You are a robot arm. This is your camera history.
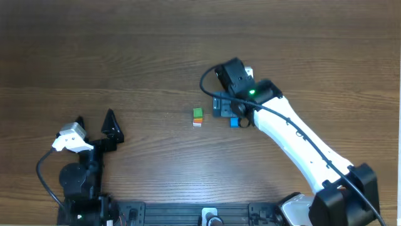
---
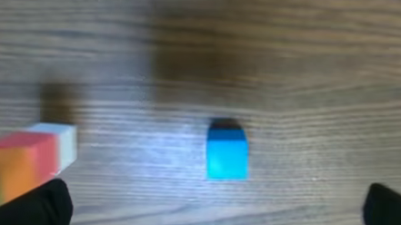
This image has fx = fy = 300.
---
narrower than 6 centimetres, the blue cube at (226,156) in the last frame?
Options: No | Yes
Yes
